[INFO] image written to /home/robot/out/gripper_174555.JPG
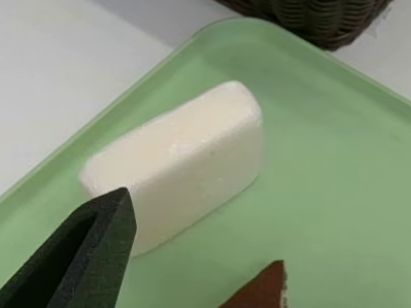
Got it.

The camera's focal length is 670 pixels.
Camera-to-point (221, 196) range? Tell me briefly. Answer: Maybe 33.3cm.
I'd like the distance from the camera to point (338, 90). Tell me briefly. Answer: Close to 38.8cm.
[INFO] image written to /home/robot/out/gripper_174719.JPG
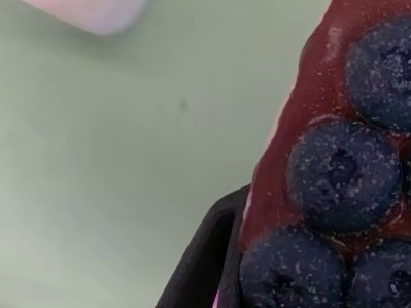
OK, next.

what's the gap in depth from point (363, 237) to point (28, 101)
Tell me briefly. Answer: Around 13.2cm, I think.
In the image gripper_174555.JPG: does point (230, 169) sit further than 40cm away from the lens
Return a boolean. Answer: false
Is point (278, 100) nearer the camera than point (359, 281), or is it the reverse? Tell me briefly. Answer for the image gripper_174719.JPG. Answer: Point (359, 281).
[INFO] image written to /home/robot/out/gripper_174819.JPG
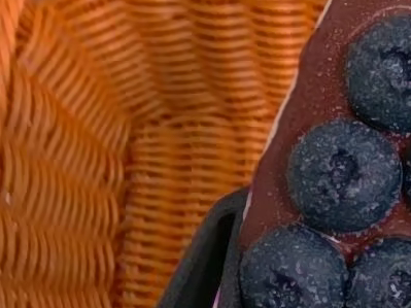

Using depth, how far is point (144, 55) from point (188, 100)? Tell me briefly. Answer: Around 3.2cm.
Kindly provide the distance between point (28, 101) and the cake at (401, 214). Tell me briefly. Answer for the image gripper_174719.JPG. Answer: I get 15.9cm.
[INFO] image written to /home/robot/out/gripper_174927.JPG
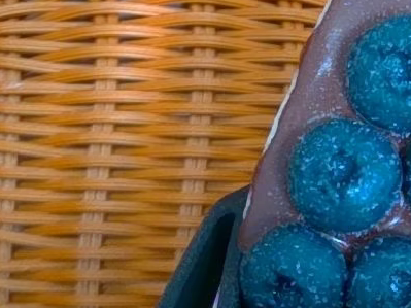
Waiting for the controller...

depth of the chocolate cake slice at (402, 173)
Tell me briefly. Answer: It's about 8.5cm away.
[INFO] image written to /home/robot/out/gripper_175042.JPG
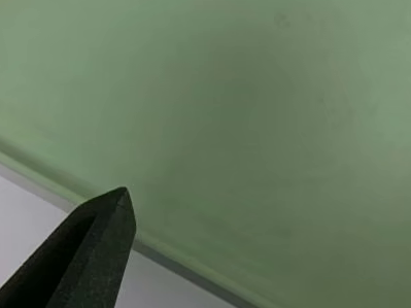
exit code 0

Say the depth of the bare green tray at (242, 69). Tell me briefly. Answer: Roughly 23.8cm.
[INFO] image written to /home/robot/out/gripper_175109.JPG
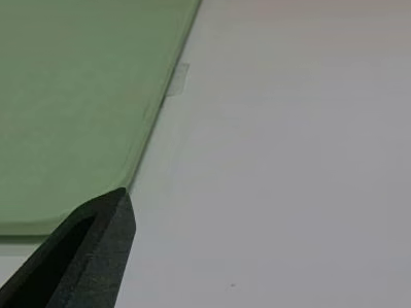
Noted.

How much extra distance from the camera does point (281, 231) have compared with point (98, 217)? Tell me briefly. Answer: Looks like 14.9cm.
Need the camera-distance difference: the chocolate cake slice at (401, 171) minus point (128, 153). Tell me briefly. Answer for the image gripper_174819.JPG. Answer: That's about -23.7cm.
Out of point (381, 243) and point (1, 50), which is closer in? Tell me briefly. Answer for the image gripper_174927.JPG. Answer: That's point (381, 243).
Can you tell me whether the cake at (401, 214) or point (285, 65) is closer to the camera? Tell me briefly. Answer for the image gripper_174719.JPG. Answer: The cake at (401, 214) sits closer.
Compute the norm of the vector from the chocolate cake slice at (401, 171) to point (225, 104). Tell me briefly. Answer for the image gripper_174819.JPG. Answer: About 24.1cm.
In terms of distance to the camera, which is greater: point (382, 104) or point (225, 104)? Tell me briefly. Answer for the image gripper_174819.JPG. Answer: Point (225, 104) lies farther out.
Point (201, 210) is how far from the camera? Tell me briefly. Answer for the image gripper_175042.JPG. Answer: About 22.4cm from the camera.
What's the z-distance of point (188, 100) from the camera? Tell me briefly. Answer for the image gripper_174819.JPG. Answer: 32.5cm.
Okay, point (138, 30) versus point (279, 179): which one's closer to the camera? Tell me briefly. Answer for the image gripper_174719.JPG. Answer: Point (279, 179) is closest.
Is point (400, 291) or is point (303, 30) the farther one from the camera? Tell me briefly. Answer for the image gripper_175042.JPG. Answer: Point (303, 30) sits farther back.
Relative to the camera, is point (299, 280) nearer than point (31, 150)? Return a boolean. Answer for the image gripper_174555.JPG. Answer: true
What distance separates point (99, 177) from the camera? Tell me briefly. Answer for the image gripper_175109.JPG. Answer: The camera is 30.0cm from point (99, 177).
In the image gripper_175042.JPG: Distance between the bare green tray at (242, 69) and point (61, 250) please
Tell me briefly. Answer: 14.4cm or so.
